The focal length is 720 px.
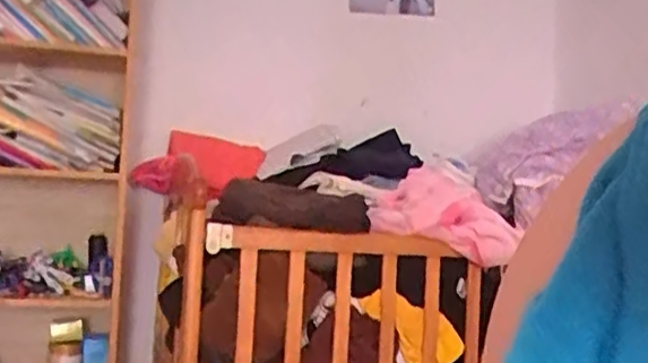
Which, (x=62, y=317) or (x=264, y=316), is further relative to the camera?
(x=62, y=317)

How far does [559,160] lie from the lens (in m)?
1.639

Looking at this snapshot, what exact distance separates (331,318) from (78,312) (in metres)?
0.659

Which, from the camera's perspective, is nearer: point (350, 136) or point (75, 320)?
point (75, 320)

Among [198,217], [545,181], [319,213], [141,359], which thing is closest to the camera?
[198,217]

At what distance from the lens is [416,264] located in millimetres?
1376

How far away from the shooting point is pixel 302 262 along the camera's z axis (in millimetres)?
1299

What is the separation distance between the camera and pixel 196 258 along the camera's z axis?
4.213 feet

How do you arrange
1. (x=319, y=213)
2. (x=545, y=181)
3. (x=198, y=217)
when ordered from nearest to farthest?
1. (x=198, y=217)
2. (x=319, y=213)
3. (x=545, y=181)

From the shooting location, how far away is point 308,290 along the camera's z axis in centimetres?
130.9

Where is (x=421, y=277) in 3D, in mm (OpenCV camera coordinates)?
(187, 185, 1381)

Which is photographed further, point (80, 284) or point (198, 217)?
point (80, 284)

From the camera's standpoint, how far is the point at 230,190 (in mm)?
1428

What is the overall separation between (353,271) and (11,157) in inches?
32.65

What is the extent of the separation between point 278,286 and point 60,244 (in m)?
1.043

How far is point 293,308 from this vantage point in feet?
4.281

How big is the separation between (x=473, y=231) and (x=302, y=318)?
363 mm

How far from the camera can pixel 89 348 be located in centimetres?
163.3

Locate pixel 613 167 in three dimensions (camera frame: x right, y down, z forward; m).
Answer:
(0.089, -0.004, 0.220)

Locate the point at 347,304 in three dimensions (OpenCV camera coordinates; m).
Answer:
(0.044, 0.228, 1.328)

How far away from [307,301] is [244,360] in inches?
6.09

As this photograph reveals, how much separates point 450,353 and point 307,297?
31.2cm

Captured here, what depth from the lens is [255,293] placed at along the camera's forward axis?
127.0cm
